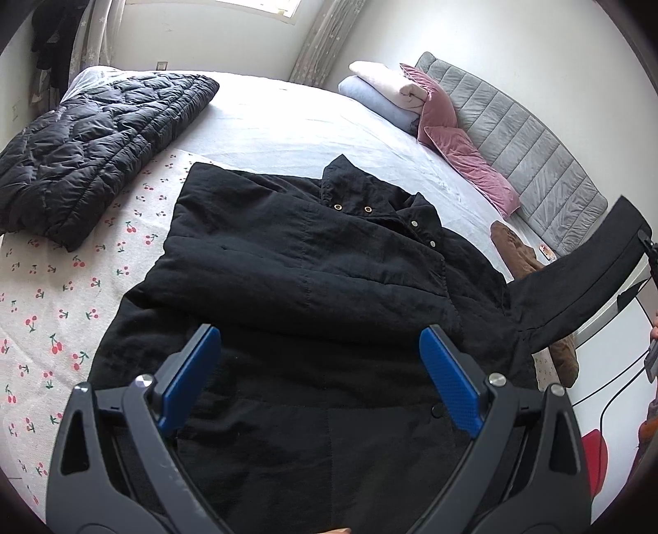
Which one is farther, camera-wise: the black coat at column 313, row 279 or the bed at column 288, row 123?
Answer:
bed
Camera distance of the brown garment at column 518, row 251 (cm)? Just the number.
Answer:
66.3
Depth of the spot at pixel column 431, row 139 from the viewer (cm)? Just the number.
Answer:
123.3
The spot at pixel column 154, row 72 and the spot at pixel column 195, row 238: which of them is farther from the lens?
Answer:
spot at pixel column 154, row 72
Tell me how far into the scene the spot at pixel column 513, row 337 sits, measured from the camera. Give it in cm. Just the number.
Answer:
34.2
How far away from the viewer does the spot at pixel column 266, row 122 sit (cm)? Just the number.
Answer:
57.4
